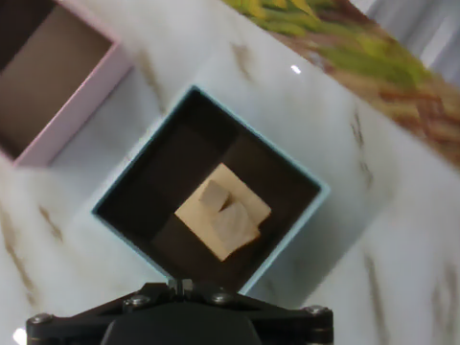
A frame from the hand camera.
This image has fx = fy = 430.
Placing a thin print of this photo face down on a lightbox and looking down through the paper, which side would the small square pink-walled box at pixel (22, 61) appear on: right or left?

right

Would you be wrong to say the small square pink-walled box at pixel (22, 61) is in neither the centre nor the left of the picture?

yes

